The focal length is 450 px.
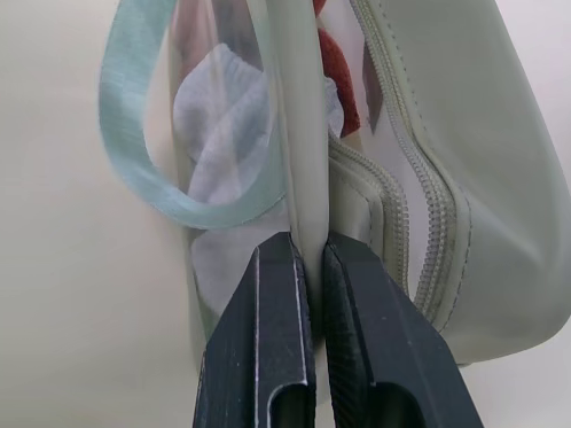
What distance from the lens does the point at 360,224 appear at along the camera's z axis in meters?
0.097

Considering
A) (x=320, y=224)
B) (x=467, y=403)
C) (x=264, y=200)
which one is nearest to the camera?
(x=467, y=403)

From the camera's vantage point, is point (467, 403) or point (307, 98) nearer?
point (467, 403)

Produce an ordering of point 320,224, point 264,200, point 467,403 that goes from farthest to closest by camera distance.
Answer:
point 264,200 → point 320,224 → point 467,403

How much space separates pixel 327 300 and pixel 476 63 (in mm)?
73

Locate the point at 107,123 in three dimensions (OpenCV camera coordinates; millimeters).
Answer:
(-67, -34, 167)

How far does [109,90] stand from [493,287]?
5.66 inches

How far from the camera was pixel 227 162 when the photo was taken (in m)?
0.189

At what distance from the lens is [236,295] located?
7.3cm

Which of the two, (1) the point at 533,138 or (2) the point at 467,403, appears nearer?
(2) the point at 467,403

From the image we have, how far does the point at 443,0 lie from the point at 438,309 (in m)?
0.077

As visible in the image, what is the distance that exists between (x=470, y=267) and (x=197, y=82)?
138 mm

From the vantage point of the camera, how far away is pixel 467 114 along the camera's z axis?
11.0 centimetres

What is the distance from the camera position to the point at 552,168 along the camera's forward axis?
108 millimetres

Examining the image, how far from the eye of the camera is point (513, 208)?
10.3 cm

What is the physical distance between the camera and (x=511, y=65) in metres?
0.115

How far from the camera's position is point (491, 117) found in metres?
0.110

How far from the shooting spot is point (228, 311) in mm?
70

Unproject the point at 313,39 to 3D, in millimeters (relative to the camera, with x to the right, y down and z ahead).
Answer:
(6, -36, 95)

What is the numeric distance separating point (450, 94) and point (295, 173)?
47 mm

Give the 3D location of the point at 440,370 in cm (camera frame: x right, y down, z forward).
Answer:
(2.1, 2.1, 6.2)
